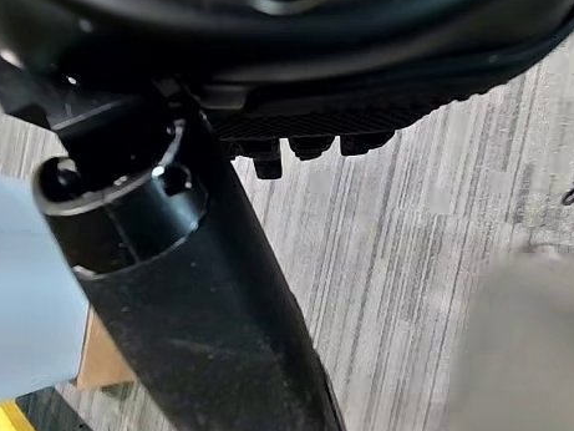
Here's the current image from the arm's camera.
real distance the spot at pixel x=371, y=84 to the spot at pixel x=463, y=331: 24.4 inches
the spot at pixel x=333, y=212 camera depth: 29.9 inches
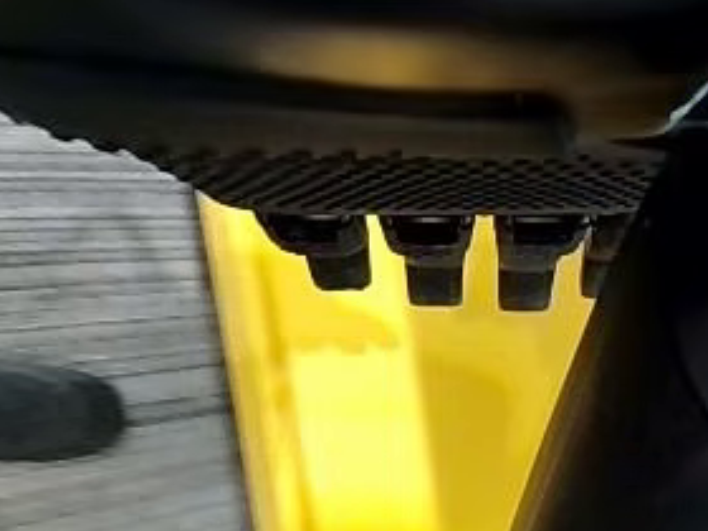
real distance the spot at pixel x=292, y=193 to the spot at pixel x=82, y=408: 19.5 inches
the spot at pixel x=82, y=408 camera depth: 21.8 inches
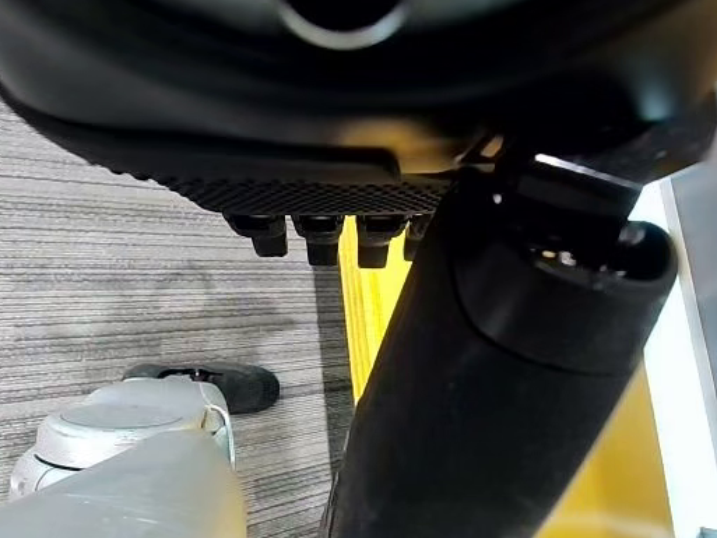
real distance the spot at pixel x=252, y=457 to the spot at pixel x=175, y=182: 22.3 inches
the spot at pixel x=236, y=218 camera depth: 5.0 inches
